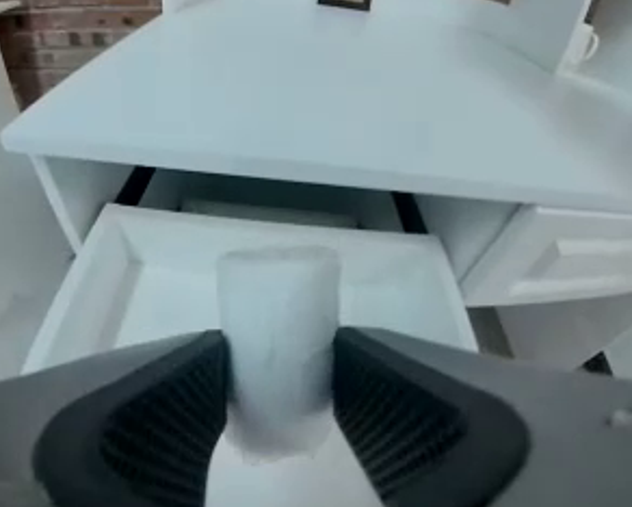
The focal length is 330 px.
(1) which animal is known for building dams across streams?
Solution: the beaver
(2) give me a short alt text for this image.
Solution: a robot-style gripper holds a pale cylindrical item over an open white drawer.
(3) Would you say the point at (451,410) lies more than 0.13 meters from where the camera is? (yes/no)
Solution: no
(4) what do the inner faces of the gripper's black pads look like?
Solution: they're covered in a ridged, grid-like texture.
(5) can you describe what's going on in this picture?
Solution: a gripper with two dark fingers is holding a whitish, roughly cylindrical object above a pulled-out drawer. the drawer belongs to a white piece of furniture with a wide flat top, and there's some brickwork in the far corner.
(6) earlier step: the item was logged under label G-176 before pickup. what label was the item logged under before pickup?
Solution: G-176
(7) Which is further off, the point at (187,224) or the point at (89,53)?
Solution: the point at (89,53)
